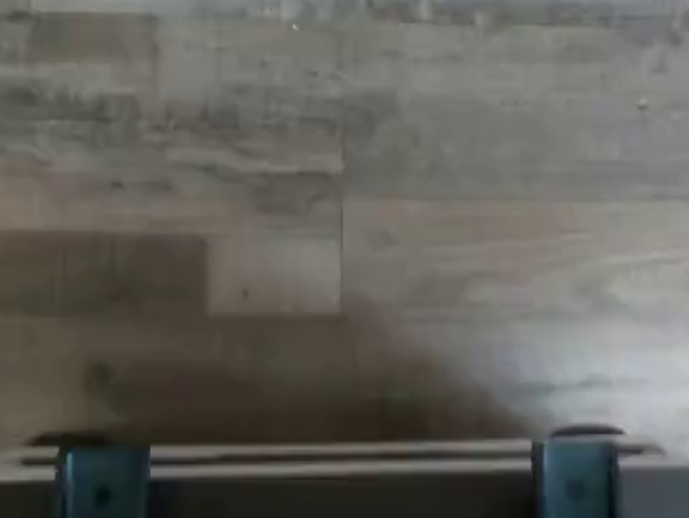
Any idea how far the point at (193, 210) is from the point at (99, 136), in cm?
Answer: 9.4 cm.
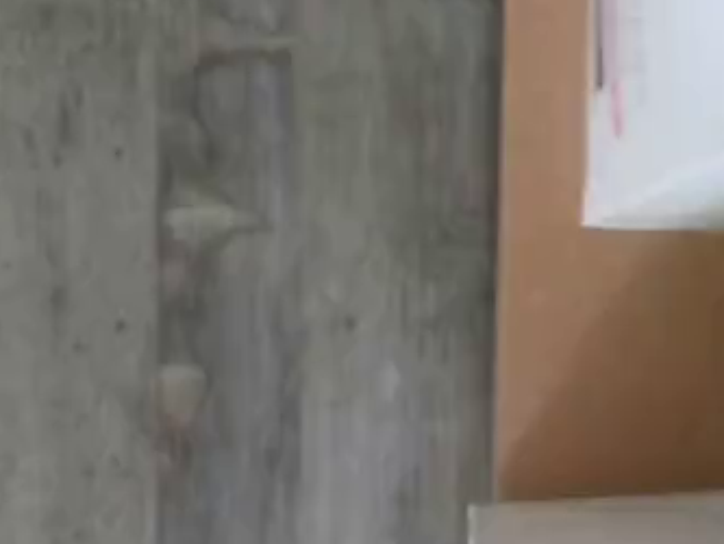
Any idea how far the point at (388, 1) is from the point at (233, 7), in cm?
Answer: 4.4 cm.
